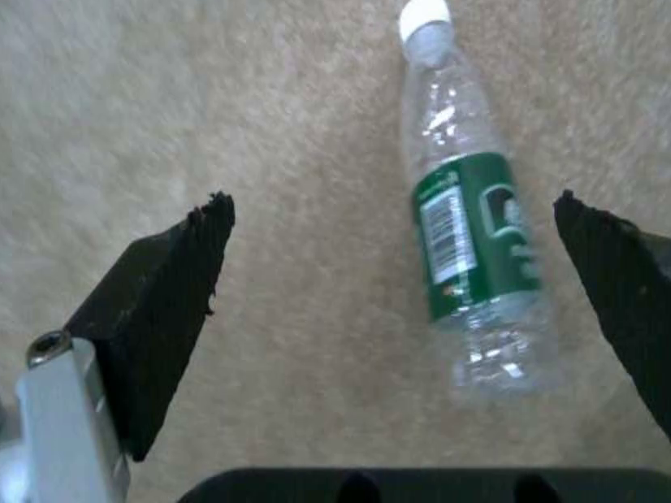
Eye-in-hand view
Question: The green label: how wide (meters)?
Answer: 0.053

